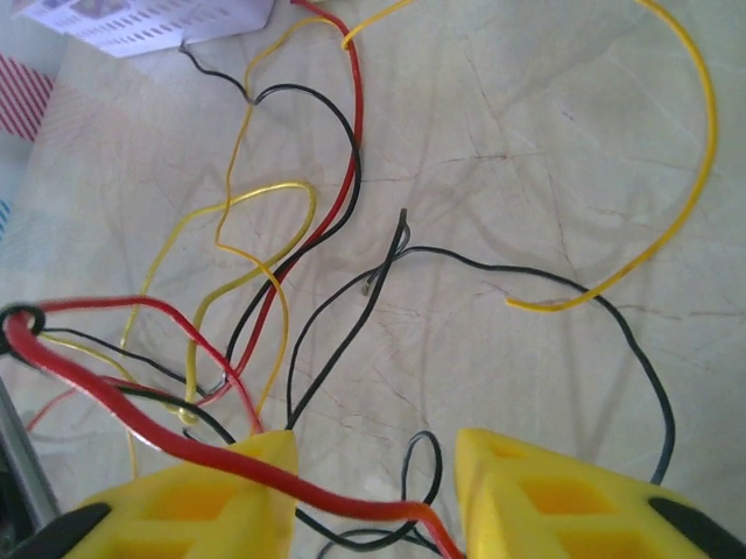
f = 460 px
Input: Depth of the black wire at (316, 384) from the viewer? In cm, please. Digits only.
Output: 18.9
